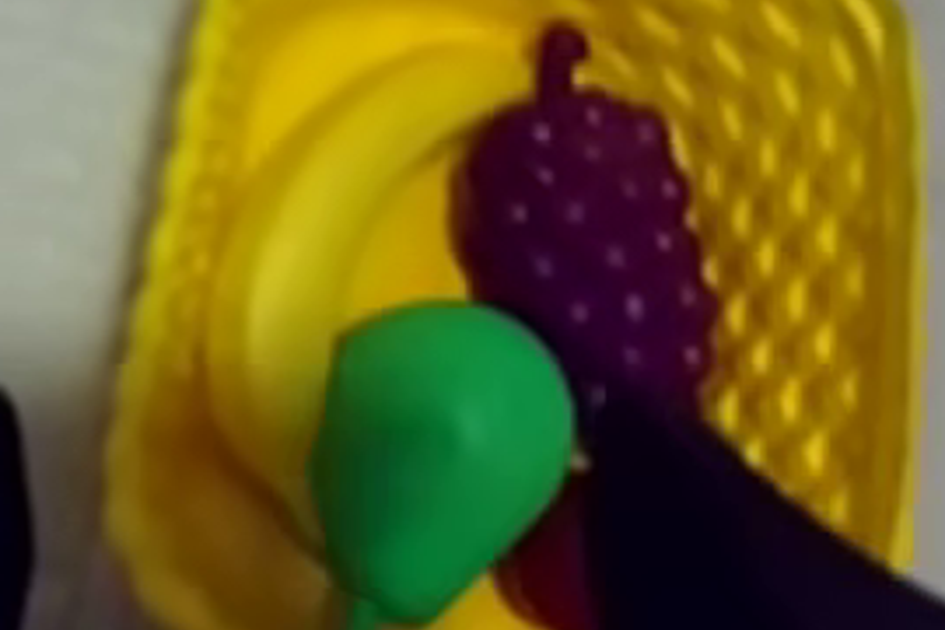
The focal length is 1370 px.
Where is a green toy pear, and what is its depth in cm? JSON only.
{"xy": [442, 425], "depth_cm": 30.4}
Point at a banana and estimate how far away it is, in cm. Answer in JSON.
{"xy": [418, 99], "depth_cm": 37.2}
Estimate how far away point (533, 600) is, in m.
0.335
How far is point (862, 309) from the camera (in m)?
0.324
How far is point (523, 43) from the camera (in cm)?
39.2
